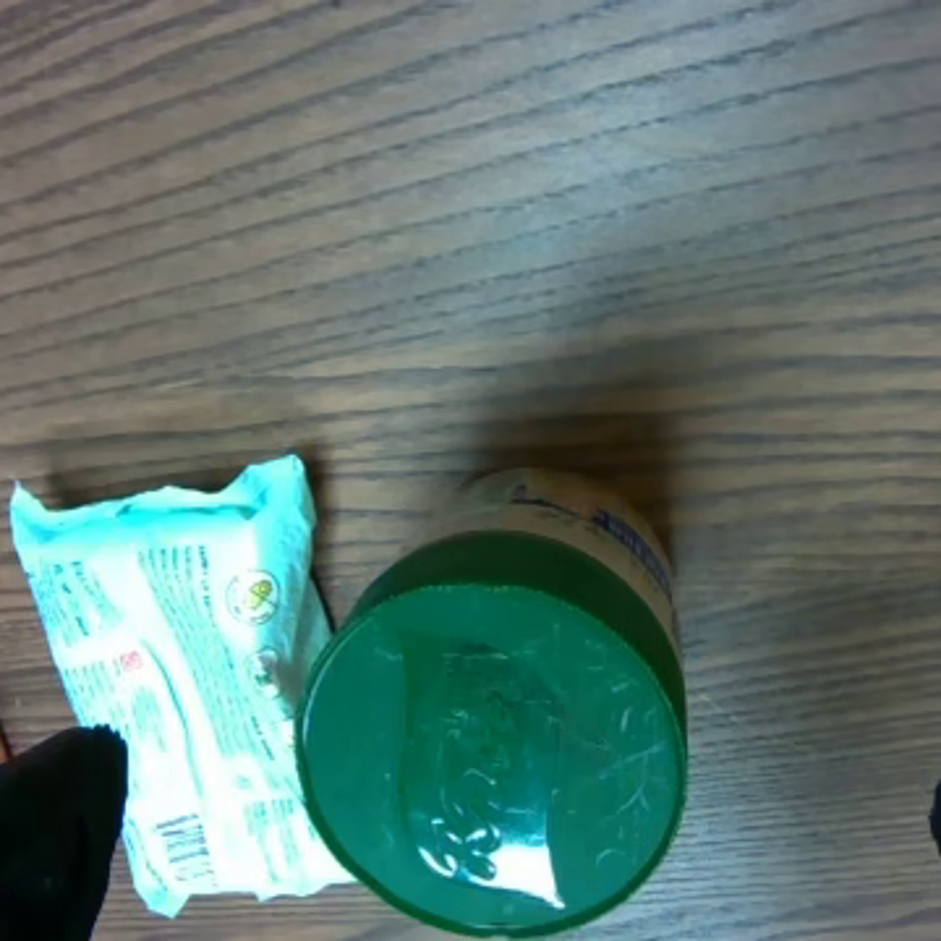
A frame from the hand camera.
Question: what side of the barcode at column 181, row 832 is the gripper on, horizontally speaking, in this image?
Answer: right

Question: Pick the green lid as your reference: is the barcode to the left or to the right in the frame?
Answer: left

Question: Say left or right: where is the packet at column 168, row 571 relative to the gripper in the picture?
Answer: left

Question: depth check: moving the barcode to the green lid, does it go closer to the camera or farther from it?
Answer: closer

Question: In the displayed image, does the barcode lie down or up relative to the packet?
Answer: down

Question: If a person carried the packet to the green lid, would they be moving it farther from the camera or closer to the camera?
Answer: closer

